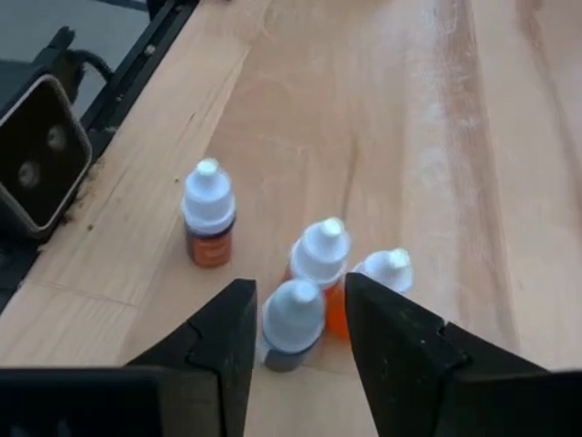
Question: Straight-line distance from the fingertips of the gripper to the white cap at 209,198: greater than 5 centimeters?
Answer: no

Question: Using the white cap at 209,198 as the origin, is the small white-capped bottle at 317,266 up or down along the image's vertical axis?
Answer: down

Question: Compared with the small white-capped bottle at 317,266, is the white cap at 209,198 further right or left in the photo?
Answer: left

